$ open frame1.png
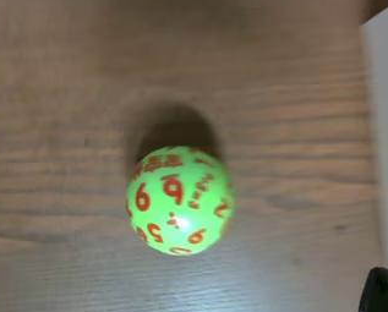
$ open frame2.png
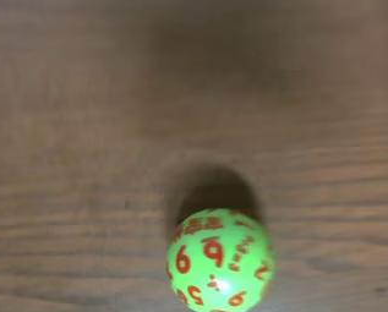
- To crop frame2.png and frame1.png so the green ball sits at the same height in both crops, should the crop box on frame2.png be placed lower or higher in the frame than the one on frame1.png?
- lower
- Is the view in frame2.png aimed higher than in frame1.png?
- yes
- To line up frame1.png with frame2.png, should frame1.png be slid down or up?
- down
